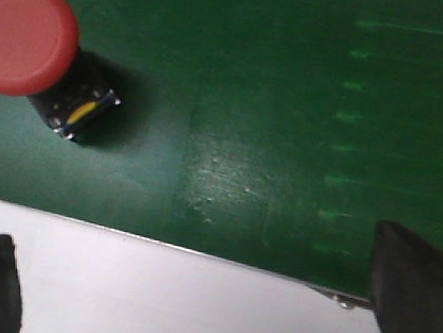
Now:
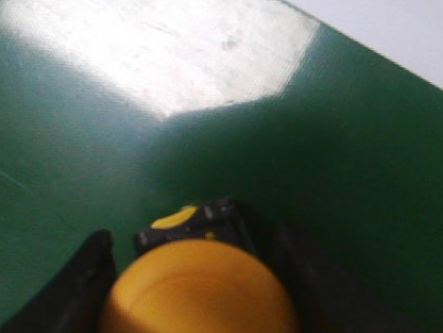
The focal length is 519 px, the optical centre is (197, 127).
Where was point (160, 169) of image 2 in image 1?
hidden
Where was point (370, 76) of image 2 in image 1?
out of view
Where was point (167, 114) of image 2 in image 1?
out of view
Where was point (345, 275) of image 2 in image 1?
on the gripper
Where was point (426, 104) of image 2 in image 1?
out of view
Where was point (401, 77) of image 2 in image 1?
out of view
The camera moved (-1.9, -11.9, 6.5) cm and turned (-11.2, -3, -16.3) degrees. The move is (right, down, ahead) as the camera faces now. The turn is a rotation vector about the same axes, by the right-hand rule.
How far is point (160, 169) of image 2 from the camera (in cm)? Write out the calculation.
Match in image 1: hidden, so can't triangulate
Estimated depth ≈ 16.7 cm
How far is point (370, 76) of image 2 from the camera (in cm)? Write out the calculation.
Match in image 1: out of view, so can't triangulate
Estimated depth ≈ 16.3 cm
